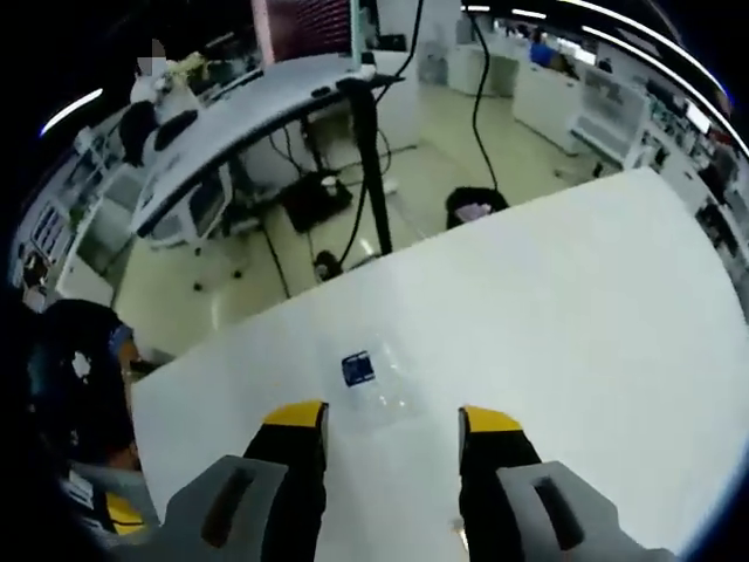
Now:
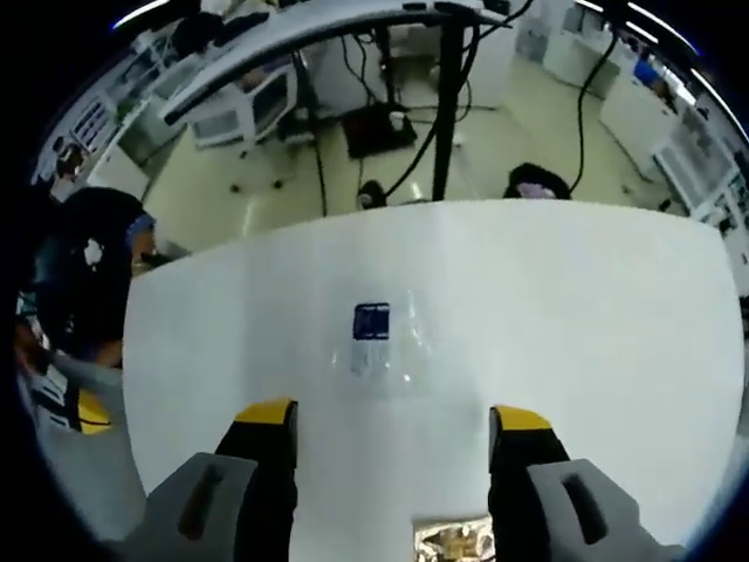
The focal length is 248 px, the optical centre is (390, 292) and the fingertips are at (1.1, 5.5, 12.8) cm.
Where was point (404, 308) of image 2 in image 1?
[378, 349]
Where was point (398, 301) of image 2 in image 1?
[373, 345]
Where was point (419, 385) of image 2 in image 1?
[413, 406]
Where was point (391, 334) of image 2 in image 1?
[376, 373]
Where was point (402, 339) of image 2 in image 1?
[386, 374]
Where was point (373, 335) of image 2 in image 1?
[362, 378]
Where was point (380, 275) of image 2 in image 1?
[354, 330]
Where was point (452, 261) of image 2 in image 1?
[408, 300]
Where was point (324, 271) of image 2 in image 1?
[304, 341]
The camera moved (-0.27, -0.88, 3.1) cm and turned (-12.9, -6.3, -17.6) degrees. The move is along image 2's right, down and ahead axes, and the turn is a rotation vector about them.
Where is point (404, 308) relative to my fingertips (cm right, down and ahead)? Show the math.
Same point in image 1: (378, 349)
Lens distortion: too large to triangulate
Depth ≈ 15.0 cm
Right of the camera = (x − centre x) × depth ÷ focal length = (404 − 390) × 15.0 ÷ 248 = 0.8 cm
Down from the camera = (y − centre y) × depth ÷ focal length = (308 − 292) × 15.0 ÷ 248 = 1.0 cm
Offset = (right, down, depth) − fingertips = (0.8, 1.0, 15.0) − (1.1, 5.5, 12.8) = (-0.3, -4.5, 2.2) cm
Would the fingertips close on that exact spot? no
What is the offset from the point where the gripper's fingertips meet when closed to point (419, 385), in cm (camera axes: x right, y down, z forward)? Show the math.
Same point in image 1: (413, 406)
Lens distortion: too large to triangulate
Depth ≈ 13.5 cm
Right of the camera ≈ 1.7 cm
Down from the camera ≈ 5.3 cm
Offset = (right, down, depth) − fingertips = (1.7, 5.3, 13.5) − (1.1, 5.5, 12.8) = (0.6, -0.2, 0.7) cm
Would the fingertips close on that exact spot? maybe
